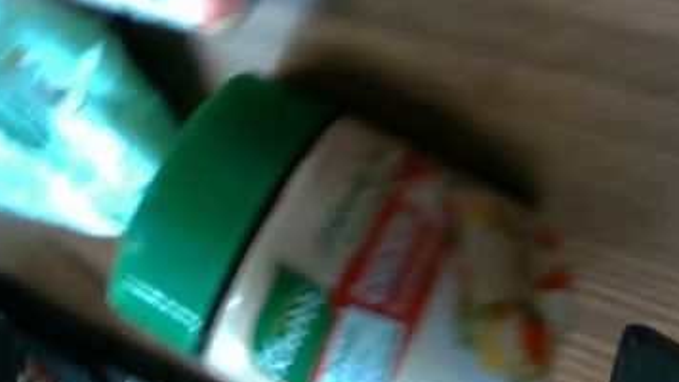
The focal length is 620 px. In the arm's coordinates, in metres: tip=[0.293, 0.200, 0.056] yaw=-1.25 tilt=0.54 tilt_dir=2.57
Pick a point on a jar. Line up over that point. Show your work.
Jar: at (355, 281)
Going straight down, the gripper lands at: (446, 88)
Error right in the picture: about -0.001 m
Error up in the picture: about -0.008 m
Picture right, in the arm's axes = (cos(yaw), sin(yaw)) = (cos(-1.25), sin(-1.25)) = (0.315, -0.949)
Picture up, in the arm's axes = (-sin(yaw), cos(yaw)) = (0.949, 0.315)
Move = error right * picture right + error up * picture up = -0.001 * (0.315, -0.949) + (-0.008) * (0.949, 0.315) = (-0.008, -0.002) m
Goal = tip + move = (0.293, 0.200) + (-0.008, -0.002) = (0.285, 0.198) m
Length of the move = sqrt((-0.008)^2 + (-0.002)^2) = 0.008 m
Already lined up (within 0.02 m)? 0.008 < 0.02, so yes
